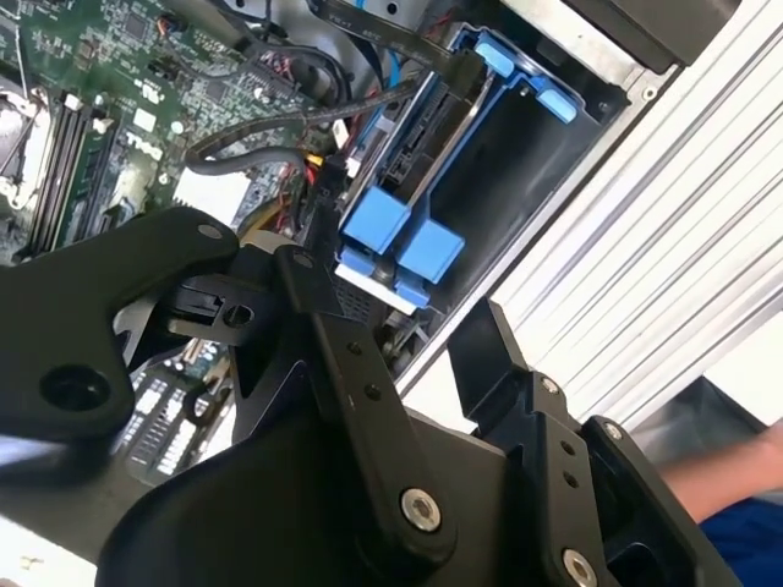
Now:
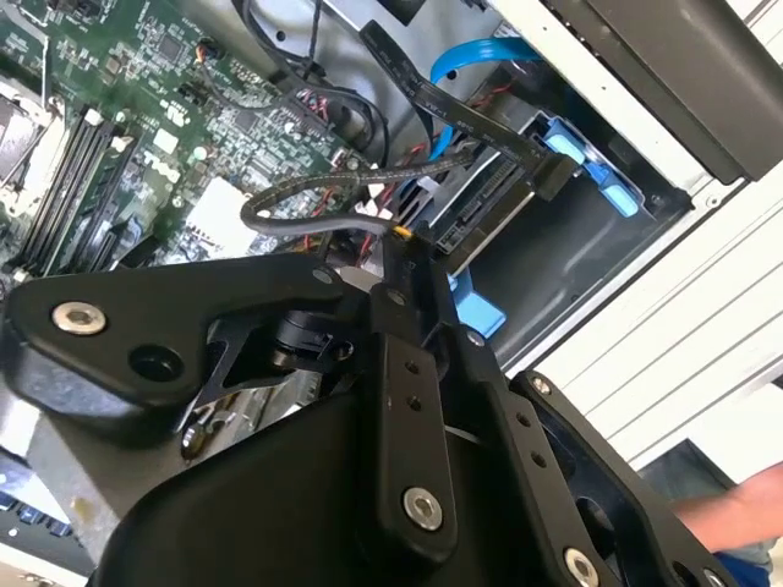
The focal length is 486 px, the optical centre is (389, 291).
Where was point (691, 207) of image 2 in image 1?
[628, 102]
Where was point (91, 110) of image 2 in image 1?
[69, 96]
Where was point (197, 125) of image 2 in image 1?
[172, 100]
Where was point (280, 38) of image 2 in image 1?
[240, 4]
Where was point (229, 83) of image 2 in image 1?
[196, 55]
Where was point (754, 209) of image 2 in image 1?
[742, 125]
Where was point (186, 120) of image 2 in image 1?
[161, 97]
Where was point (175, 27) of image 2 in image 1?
[138, 5]
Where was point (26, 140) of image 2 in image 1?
[17, 133]
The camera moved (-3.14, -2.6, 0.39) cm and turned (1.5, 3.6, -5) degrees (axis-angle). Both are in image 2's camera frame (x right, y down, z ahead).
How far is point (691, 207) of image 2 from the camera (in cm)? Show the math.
Same point in image 1: (628, 102)
Lens distortion: small
Without the rotation = (628, 102) rotated by (-1.5, -3.6, 5) degrees = (603, 141)
Shift in x = 603 - 691 = -88 px
Pixels from centre = 603 - 389 = 214 px
Depth = (focal length * move right - pixels from centre * move ahead) / shift = (486 * (-3.14) - 214 * 0.39) / (-88) = (-1526.04 - 83.46) / (-88) = -1609.5 / (-88) = 18.3 cm
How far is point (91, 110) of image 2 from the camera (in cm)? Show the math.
Same point in image 1: (69, 96)
Lens distortion: small
Without the rotation = (69, 96) rotated by (-1.5, -3.6, 5) degrees = (46, 73)
Shift in x = 46 - 91 = -45 px
Pixels from centre = 46 - 389 = -343 px
Depth = (focal length * move right - pixels from centre * move ahead) / shift = (486 * (-3.14) - (-343) * 0.39) / (-45) = (-1526.04 - (-133.77)) / (-45) = -1392.27 / (-45) = 30.9 cm
